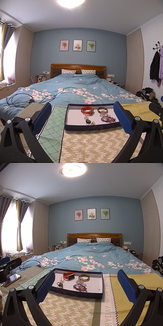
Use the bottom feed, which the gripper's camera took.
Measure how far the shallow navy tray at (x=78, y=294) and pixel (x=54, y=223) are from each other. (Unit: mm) 3036 millimetres
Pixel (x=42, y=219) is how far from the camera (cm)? 264.0 centimetres
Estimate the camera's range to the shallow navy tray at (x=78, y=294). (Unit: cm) 24.8 centimetres
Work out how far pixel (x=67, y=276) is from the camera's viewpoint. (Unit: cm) 38.1 centimetres
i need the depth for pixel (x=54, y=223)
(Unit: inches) 114.1 inches
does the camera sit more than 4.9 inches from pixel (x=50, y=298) Yes
